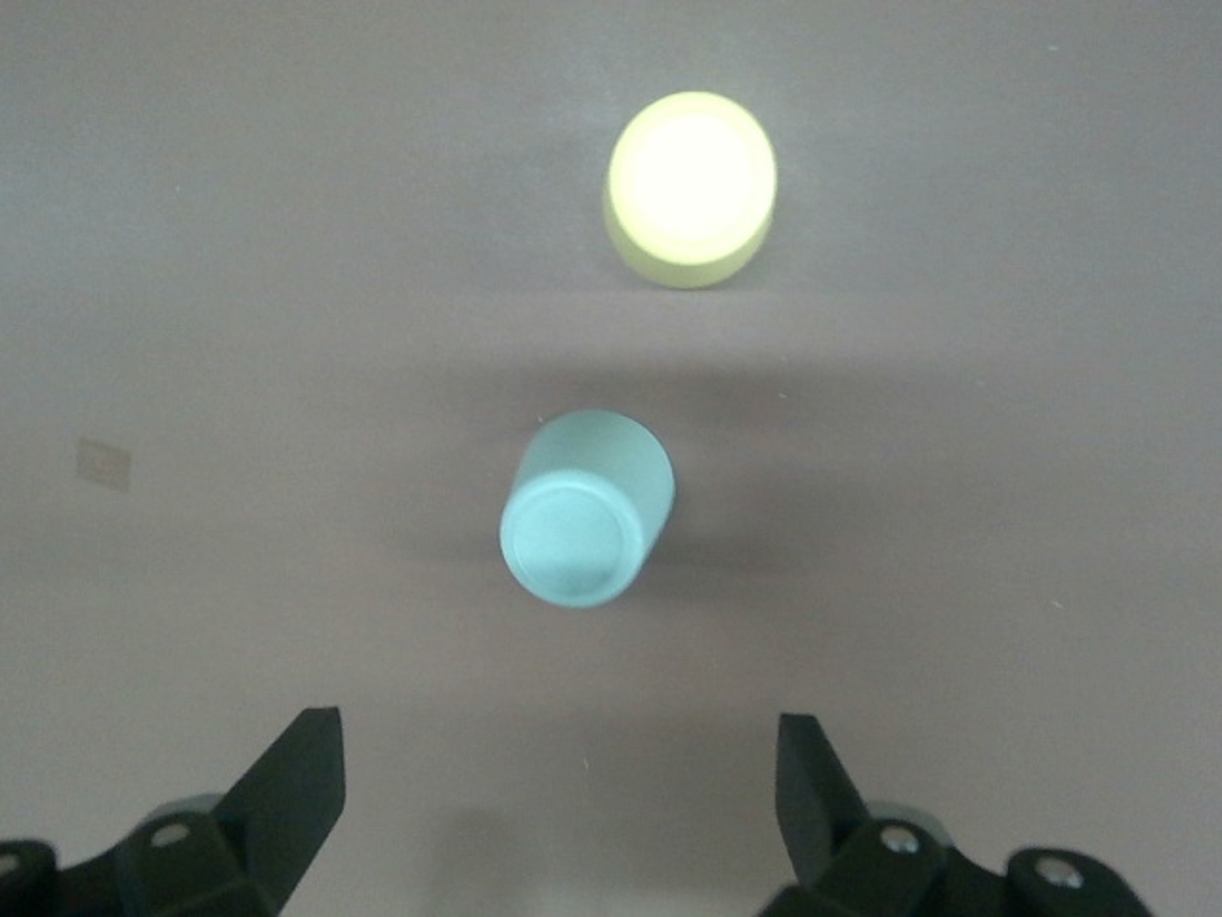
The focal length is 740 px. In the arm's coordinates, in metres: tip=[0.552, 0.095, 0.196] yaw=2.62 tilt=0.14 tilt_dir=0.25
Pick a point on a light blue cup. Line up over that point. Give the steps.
Light blue cup: pixel (592, 495)
Spot straight below the gripper: (614, 554)
Gap right in the image ≈ -0.008 m
Gap up in the image ≈ 0.023 m
Image right, in the arm's axes = (cos(yaw), sin(yaw)) = (cos(2.62), sin(2.62)) = (-0.867, 0.498)
Image up, in the arm's axes = (-sin(yaw), cos(yaw)) = (-0.498, -0.867)
Move = gap right × image right + gap up × image up = -0.008 × (-0.867, 0.498) + 0.023 × (-0.498, -0.867) = (-0.005, -0.024) m
New position = tip + move = (0.552, 0.095) + (-0.005, -0.024) = (0.547, 0.071) m
Distance to move = √((-0.005)² + (-0.024)²) = 0.025 m
Already lined up (within 0.02 m)? 0.025 ≥ 0.02, so no
